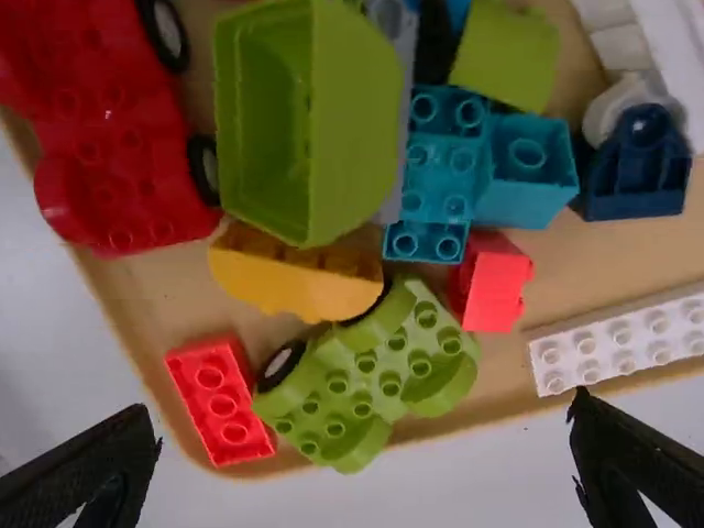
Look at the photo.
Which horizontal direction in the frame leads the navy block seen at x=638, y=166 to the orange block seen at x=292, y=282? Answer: left
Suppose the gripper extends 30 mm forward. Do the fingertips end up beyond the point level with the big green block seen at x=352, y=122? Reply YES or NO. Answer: NO
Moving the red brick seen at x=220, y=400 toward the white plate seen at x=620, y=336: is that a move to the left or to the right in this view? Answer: right
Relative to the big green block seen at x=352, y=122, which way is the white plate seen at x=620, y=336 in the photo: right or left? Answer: right
